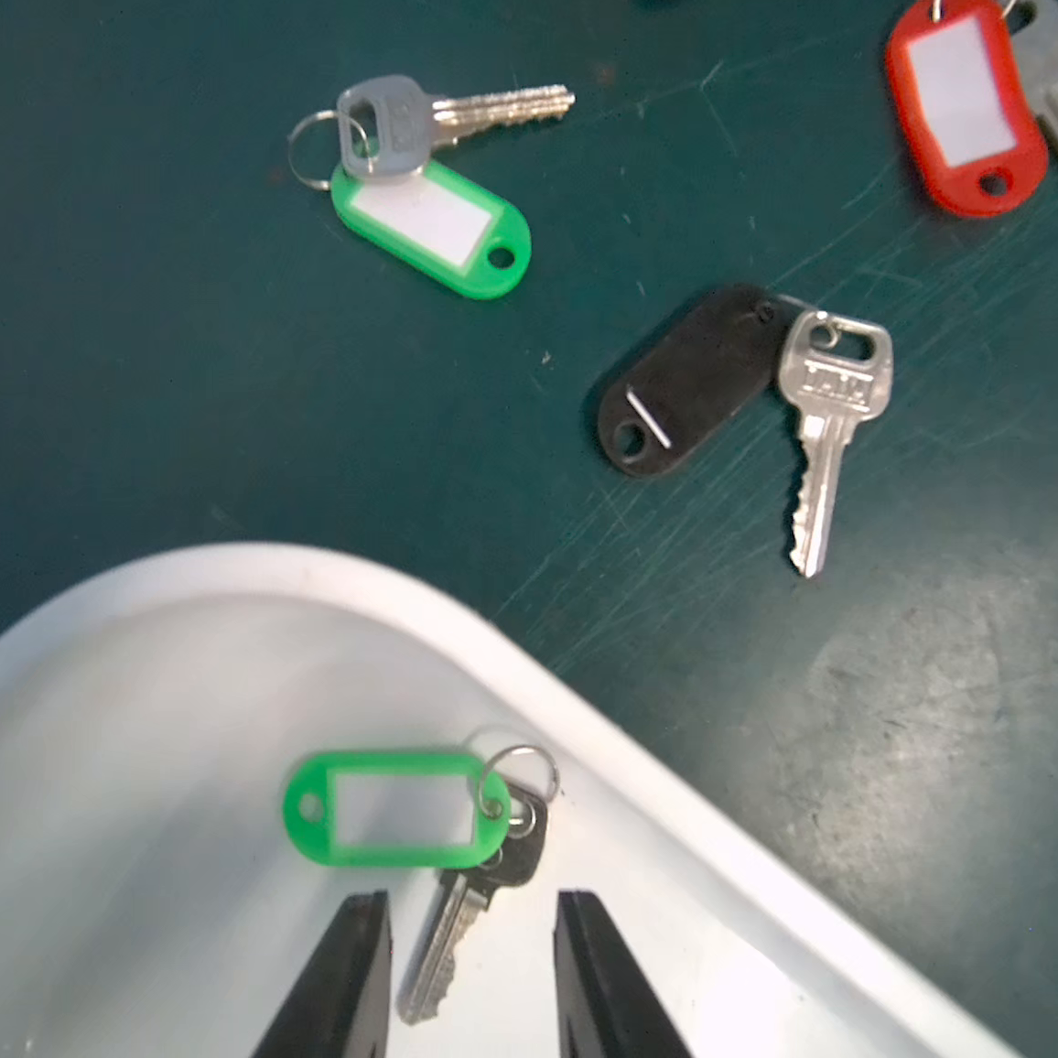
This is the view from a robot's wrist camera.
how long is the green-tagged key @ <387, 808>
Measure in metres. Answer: 0.045
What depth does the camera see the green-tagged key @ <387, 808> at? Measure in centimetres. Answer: 12.4
